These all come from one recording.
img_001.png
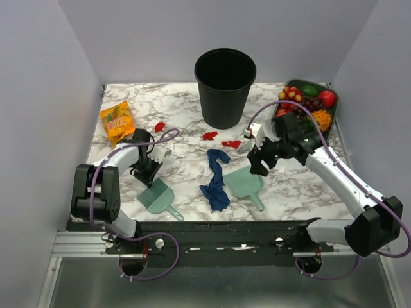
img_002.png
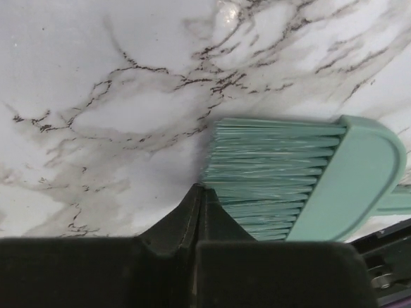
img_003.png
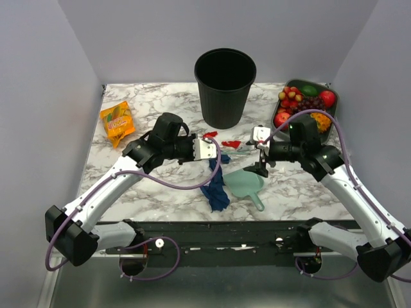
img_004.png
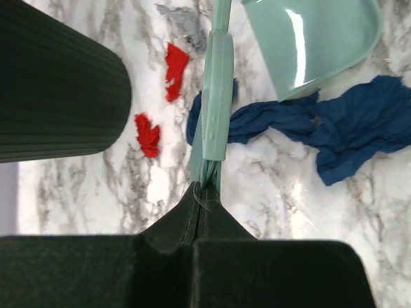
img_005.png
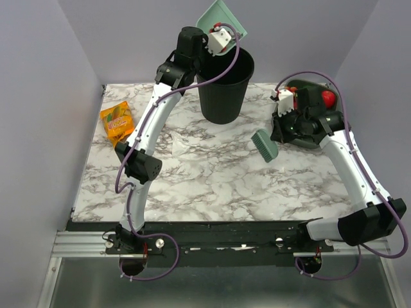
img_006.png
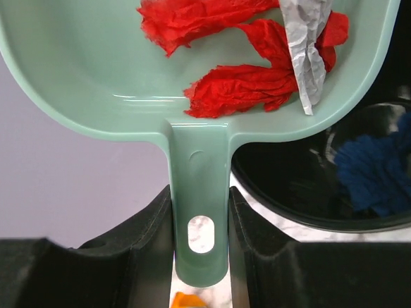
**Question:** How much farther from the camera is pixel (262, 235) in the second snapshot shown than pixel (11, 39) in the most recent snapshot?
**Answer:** 3.2in

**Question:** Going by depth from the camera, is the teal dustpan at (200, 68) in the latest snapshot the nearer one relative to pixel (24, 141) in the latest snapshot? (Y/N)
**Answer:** Y

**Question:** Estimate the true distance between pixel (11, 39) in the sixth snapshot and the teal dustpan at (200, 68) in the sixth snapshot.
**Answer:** 2.7in

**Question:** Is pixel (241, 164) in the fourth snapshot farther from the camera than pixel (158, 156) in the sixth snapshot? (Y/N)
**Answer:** N

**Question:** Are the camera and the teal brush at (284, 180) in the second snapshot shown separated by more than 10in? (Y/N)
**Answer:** N

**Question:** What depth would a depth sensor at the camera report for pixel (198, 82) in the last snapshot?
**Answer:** 4.6in

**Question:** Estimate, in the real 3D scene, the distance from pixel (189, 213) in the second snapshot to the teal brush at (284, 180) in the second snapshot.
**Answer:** 2.7in

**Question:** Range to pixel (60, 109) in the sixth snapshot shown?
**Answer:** 4.2in

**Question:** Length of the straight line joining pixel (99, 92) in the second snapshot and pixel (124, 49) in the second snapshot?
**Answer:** 0.8in

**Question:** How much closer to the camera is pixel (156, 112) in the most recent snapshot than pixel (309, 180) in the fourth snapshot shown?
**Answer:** 7.9in

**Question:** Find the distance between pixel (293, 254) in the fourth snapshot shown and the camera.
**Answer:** 1.3in

